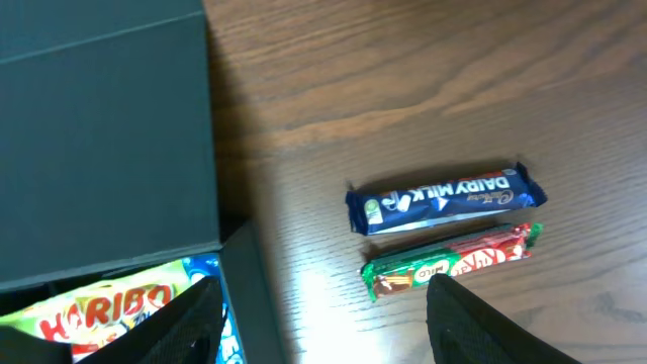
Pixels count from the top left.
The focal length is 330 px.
Seen from the wrist camera, should the robot steer its gripper left or right to retreat from the blue Oreo pack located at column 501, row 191? -> left
Suppose a light puff of air blows the green packet located at column 400, row 271 slightly toward the camera's right. Do the green packet located at column 400, row 271 and the blue Oreo pack end up closer together or further apart? -> closer together
Measuring distance in pixels from the image's bottom edge, which of the blue Oreo pack or the green packet located at column 400, row 271 is farther? -> the blue Oreo pack
